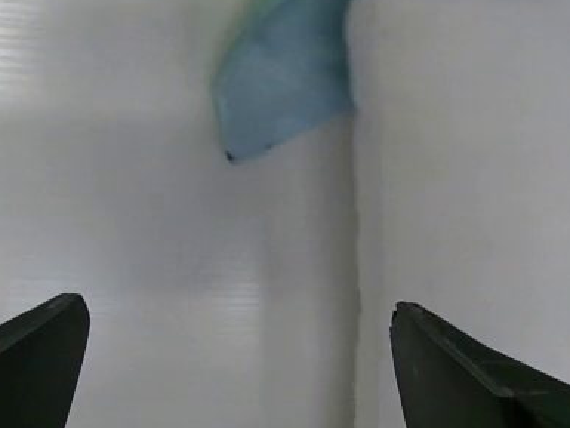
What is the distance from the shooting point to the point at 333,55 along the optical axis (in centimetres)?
31.1

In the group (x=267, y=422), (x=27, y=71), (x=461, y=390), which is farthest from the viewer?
(x=267, y=422)

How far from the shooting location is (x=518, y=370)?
0.316 feet

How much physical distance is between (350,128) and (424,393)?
0.23 metres

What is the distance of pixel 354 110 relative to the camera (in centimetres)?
32.3

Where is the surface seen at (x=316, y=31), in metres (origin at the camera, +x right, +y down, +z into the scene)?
(0.016, -0.093, 0.304)

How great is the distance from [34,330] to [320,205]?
23.1cm

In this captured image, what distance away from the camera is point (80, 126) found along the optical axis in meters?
0.27

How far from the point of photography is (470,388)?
0.09 metres

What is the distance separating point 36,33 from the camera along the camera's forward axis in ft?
0.84

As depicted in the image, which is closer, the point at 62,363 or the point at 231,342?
the point at 62,363

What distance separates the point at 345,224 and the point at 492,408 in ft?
0.84

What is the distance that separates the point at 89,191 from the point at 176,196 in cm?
4.3

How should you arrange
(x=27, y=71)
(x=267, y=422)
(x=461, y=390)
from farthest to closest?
1. (x=267, y=422)
2. (x=27, y=71)
3. (x=461, y=390)

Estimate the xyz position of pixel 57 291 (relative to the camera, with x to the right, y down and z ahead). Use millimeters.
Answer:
(-115, 39, 287)

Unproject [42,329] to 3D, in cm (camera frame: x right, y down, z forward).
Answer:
(-5.0, 2.4, 11.6)

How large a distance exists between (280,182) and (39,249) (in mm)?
128

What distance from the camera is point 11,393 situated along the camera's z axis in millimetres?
101

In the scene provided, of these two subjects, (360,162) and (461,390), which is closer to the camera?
(461,390)

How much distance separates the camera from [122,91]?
0.28 metres

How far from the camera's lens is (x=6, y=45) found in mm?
253

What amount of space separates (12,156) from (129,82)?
0.211 ft
